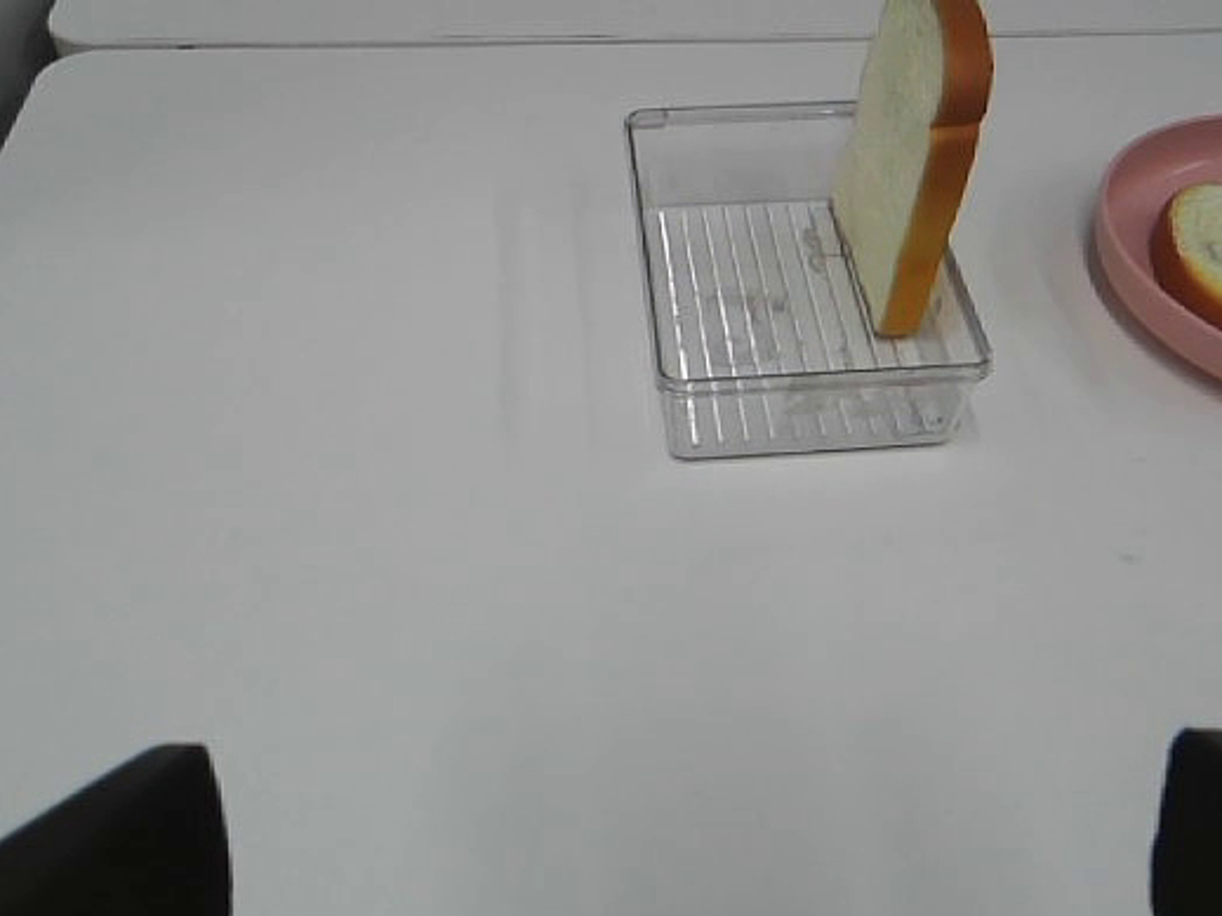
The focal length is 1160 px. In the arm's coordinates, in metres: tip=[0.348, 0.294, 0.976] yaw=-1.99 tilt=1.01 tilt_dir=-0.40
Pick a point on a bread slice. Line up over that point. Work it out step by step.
Bread slice: pixel (926, 71)
Going straight down, the gripper lands: below the picture
Error right in the picture ~ 0.093 m
Error up in the picture ~ 0.364 m
Picture right, in the arm's axes = (cos(yaw), sin(yaw)) = (cos(-1.99), sin(-1.99)) = (-0.407, -0.913)
Picture up, in the arm's axes = (-sin(yaw), cos(yaw)) = (0.913, -0.407)
Move = error right * picture right + error up * picture up = 0.093 * (-0.407, -0.913) + 0.364 * (0.913, -0.407) = (0.294, -0.233) m
New position = tip + move = (0.348, 0.294) + (0.294, -0.233) = (0.642, 0.061) m
Distance to move = sqrt(0.294**2 + (-0.233)**2) = 0.375 m
Lined up before the move (within 0.02 m)? 0.375 >= 0.02, so no
